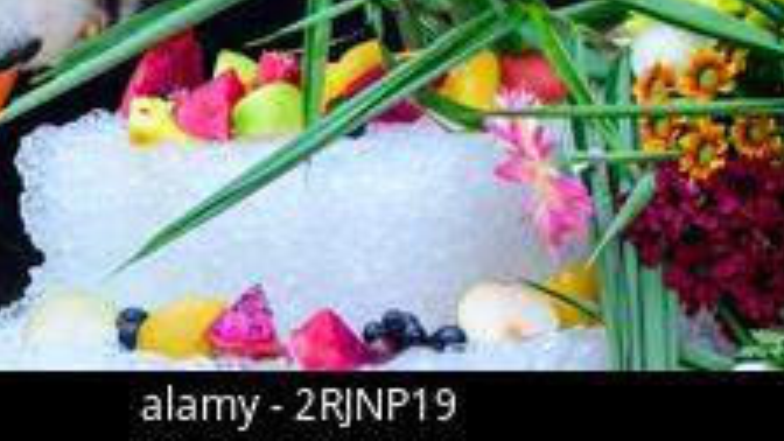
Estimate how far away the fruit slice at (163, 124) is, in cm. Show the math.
Edge pixels: (127, 136), (190, 136)
Physical size ≈ 3.6 cm
Apparent size = 190 - 127 = 63 px
Focal length ≈ 5520 px
Distance from the camera = focal length · physical size / apparent size = 5520 · 3.6 / 63 = 315.4 cm
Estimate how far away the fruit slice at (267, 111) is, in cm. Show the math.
Edge pixels: (232, 112), (303, 112)
Physical size ≈ 4.1 cm
Apparent size = 303 - 232 = 71 px
Distance from the camera = focal length · physical size / apparent size = 5520 · 4.1 / 71 = 318.8 cm
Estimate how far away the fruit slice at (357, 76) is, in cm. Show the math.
Edge pixels: (322, 95), (384, 49)
Physical size ≈ 4.5 cm
Apparent size = √((384 - 322)² + (95 - 49)²) = 77 px
Distance from the camera = focal length · physical size / apparent size = 5520 · 4.5 / 77 = 322.6 cm
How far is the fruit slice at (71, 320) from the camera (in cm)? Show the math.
Edge pixels: (25, 317), (117, 317)
Physical size ≈ 5.3 cm
Apparent size = 117 - 25 = 92 px
Distance from the camera = focal length · physical size / apparent size = 5520 · 5.3 / 92 = 318.0 cm
